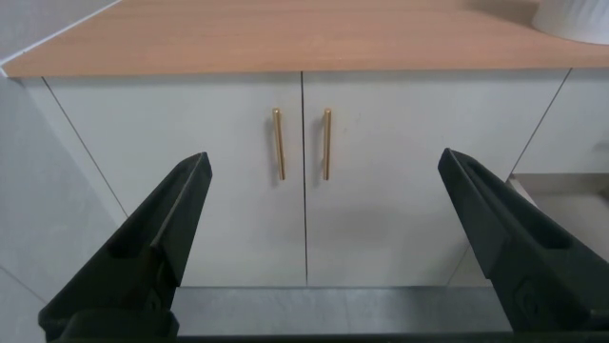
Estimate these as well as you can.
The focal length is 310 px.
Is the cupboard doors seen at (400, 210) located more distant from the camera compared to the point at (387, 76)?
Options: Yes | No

Yes

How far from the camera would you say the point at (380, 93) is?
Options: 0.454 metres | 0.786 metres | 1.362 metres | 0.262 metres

0.454 metres

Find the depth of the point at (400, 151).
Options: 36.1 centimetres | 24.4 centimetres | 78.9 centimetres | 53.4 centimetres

53.4 centimetres

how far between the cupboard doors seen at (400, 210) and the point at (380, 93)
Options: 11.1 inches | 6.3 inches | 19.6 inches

11.1 inches

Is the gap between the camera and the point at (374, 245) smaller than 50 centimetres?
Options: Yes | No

No

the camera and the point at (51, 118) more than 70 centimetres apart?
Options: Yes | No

No

